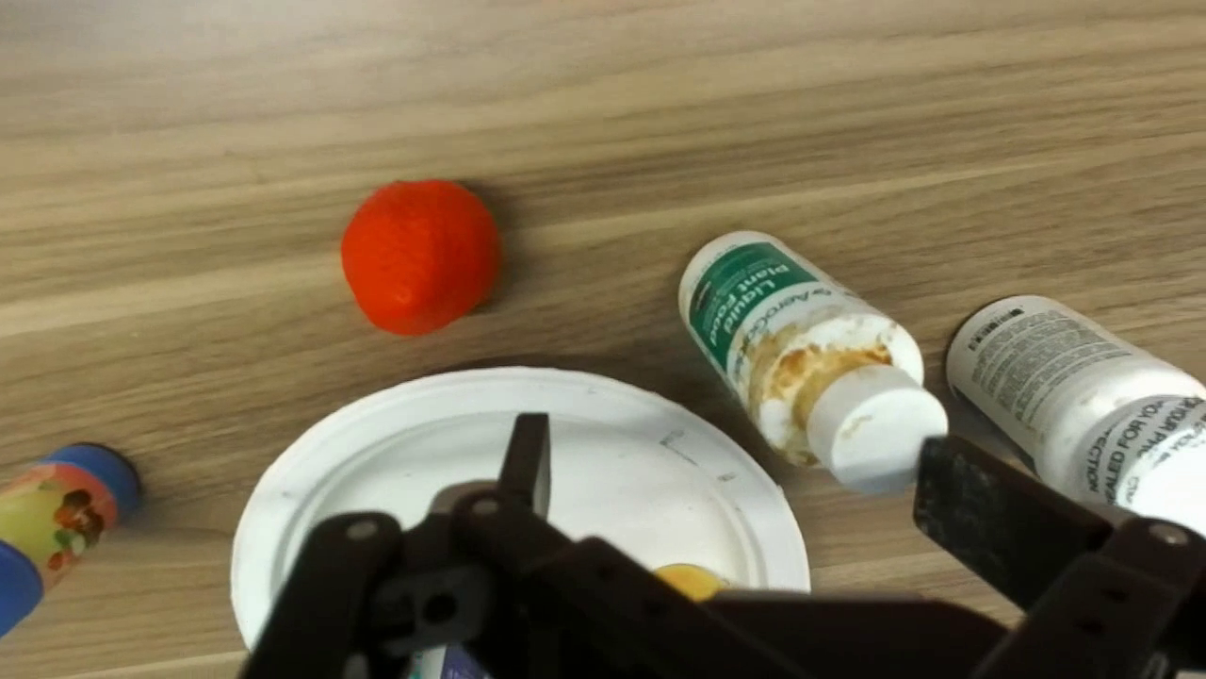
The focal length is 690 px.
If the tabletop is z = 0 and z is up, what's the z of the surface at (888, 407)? 9.8 cm
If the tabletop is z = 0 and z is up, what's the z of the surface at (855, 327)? 7.9 cm
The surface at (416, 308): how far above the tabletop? 4.9 cm
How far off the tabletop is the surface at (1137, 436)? 7.8 cm
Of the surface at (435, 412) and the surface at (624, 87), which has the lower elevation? the surface at (624, 87)
